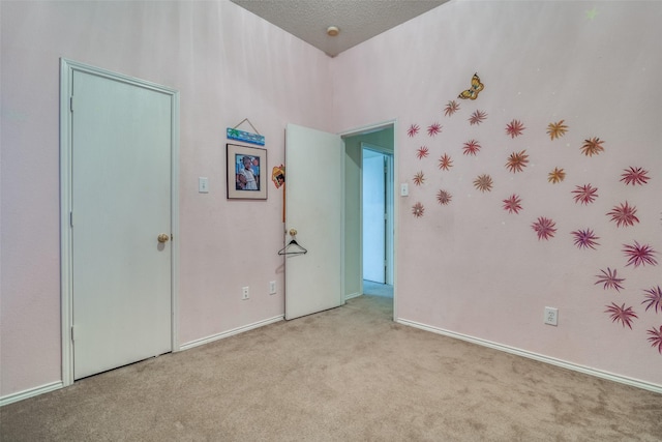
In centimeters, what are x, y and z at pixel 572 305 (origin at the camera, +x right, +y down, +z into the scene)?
(163, 57, 211)

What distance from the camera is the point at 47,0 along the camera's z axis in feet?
6.01

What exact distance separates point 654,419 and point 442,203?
176 cm

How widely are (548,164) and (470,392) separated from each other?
162 cm

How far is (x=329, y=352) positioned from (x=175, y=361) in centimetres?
111

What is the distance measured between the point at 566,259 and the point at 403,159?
1501mm

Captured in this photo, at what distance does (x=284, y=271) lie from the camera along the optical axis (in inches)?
122

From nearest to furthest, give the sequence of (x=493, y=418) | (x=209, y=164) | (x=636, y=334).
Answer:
(x=493, y=418) < (x=636, y=334) < (x=209, y=164)

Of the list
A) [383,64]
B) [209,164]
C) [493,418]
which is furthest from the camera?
[383,64]

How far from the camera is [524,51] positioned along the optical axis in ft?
7.45

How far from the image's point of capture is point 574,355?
2.10 m

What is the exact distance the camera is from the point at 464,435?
1.48 m

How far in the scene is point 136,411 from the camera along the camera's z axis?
1.66m

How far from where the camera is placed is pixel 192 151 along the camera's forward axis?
2.46 m

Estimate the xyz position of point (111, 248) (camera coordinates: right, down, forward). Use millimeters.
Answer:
(-1465, 186, 2074)

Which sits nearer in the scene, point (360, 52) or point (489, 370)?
point (489, 370)

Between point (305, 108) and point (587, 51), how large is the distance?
232 centimetres

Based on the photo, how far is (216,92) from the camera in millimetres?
2592

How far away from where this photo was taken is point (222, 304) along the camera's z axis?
2650mm

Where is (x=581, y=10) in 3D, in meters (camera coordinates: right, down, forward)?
(1.65, -1.38, 2.04)

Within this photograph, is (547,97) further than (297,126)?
No

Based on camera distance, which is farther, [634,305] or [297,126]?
[297,126]

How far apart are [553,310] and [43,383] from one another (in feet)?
10.8
